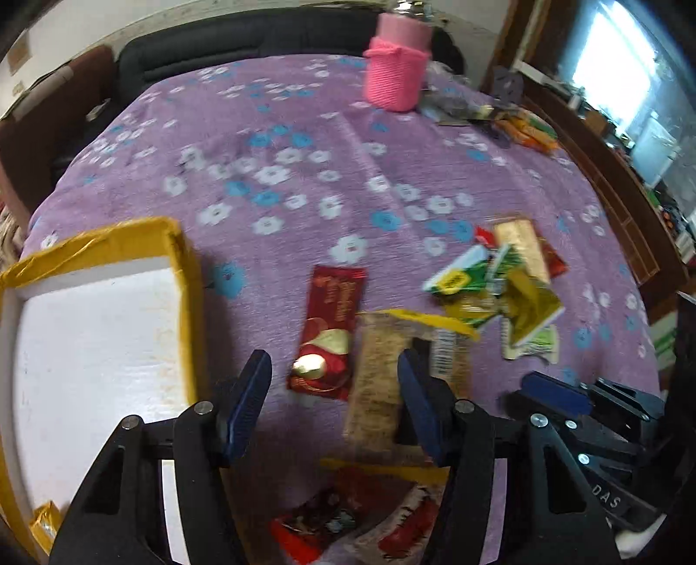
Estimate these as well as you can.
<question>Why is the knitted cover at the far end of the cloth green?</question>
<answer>The knitted cover isn't green; it is pink.</answer>
<question>Depth-wise, the yellow-taped box seen at (185, 270) or the pink knitted cup sleeve seen at (396, 74): which comes first? Reply in plain English.</question>
<answer>Looks like the yellow-taped box.</answer>
<question>Along the viewing direction, how far away is point (407, 334)? Reply in plain English.</question>
<answer>Estimated at 14.3 cm.</answer>
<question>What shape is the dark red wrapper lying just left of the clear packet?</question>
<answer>A long, narrow rectangle.</answer>
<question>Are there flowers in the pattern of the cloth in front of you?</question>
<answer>Yes, there are.</answer>
